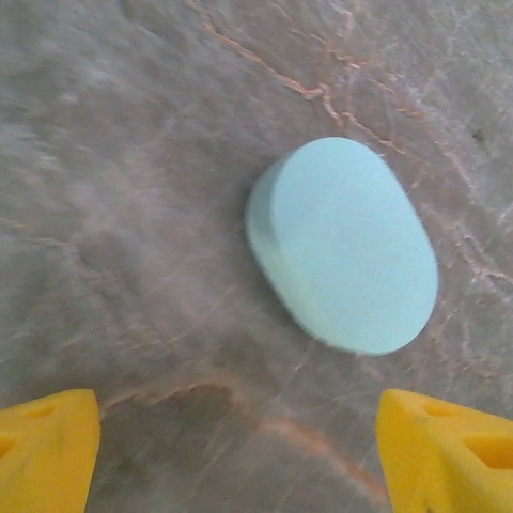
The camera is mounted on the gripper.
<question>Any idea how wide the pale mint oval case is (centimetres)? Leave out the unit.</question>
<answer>4.3</answer>
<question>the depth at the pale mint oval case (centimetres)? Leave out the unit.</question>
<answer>10.4</answer>
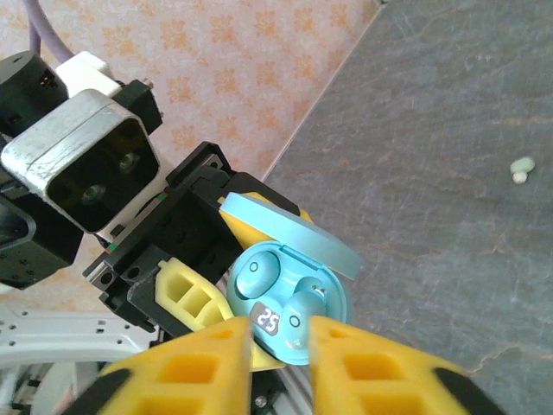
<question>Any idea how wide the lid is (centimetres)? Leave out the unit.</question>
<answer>1.2</answer>
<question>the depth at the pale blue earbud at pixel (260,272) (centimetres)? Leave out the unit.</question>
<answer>14.2</answer>
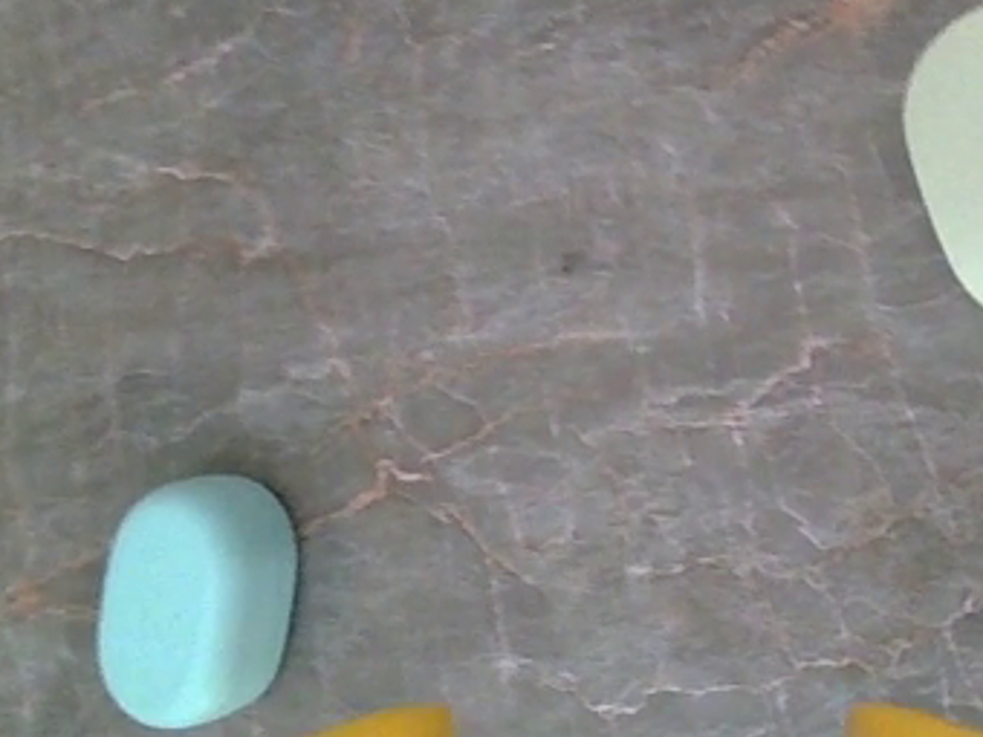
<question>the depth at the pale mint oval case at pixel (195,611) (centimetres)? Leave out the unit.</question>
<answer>25.5</answer>
